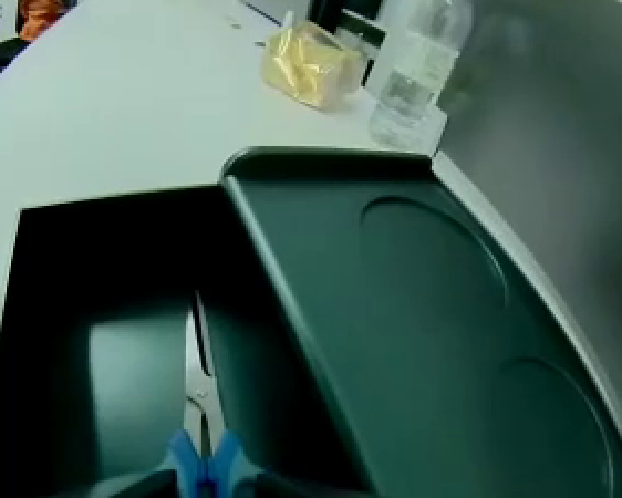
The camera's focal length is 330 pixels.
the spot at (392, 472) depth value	8.7 cm
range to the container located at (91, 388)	12.6 cm
